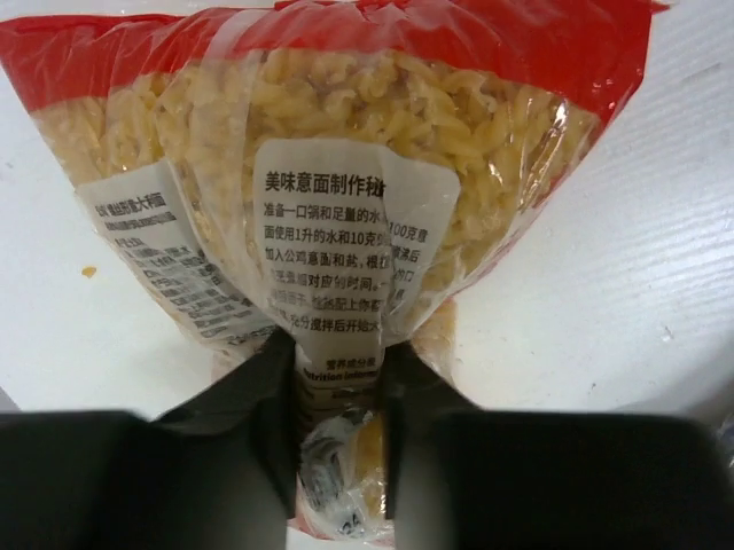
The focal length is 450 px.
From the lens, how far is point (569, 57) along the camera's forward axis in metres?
0.096

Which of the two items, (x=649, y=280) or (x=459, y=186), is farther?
(x=649, y=280)

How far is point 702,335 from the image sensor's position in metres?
0.160

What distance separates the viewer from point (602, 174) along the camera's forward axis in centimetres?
14.6

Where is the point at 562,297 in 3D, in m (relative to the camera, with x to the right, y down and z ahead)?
(0.072, 0.006, 0.167)

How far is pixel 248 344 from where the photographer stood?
131mm

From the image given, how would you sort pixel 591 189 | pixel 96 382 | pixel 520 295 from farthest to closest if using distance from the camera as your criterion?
pixel 96 382 → pixel 520 295 → pixel 591 189

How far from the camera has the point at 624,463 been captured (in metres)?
0.031

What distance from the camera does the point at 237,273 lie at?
101 mm

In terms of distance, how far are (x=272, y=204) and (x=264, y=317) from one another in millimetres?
45

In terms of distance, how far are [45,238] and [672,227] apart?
10.69 inches

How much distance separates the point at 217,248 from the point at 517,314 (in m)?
0.120

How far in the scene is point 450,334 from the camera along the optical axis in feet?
0.578

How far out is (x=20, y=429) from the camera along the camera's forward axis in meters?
0.033

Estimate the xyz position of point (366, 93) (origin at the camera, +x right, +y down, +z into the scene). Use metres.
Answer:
(-0.001, -0.036, 0.086)

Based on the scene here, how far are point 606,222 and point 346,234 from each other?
4.17 inches

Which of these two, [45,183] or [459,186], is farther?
[45,183]

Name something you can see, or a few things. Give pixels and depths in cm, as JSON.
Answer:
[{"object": "white printed label", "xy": [344, 246], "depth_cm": 9.0}]
